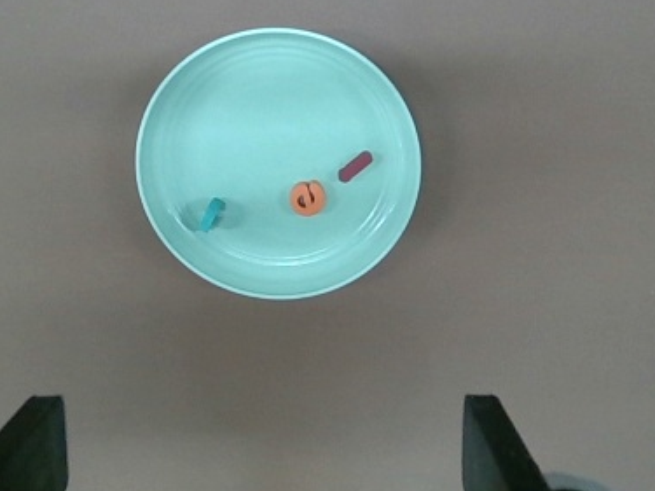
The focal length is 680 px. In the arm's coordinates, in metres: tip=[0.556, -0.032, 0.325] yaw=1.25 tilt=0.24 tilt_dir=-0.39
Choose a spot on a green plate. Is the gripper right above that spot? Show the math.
Green plate: at (266, 110)
Going straight down, the gripper lands at: (301, 93)
Offset right in the picture ≈ -0.024 m
Offset up in the picture ≈ -0.012 m
Picture right, in the arm's axes = (cos(yaw), sin(yaw)) = (cos(1.25), sin(1.25)) = (0.315, 0.949)
Picture up, in the arm's axes = (-sin(yaw), cos(yaw)) = (-0.949, 0.315)
Move = offset right × picture right + offset up × picture up = -0.024 × (0.315, 0.949) + (-0.012) × (-0.949, 0.315) = (0.004, -0.027) m
Goal = tip + move = (0.556, -0.032) + (0.004, -0.027) = (0.560, -0.059) m
Length of the move = √(0.004² + (-0.027)²) = 0.027 m
Lined up (within 0.02 m)? 0.027 ≥ 0.02, so no
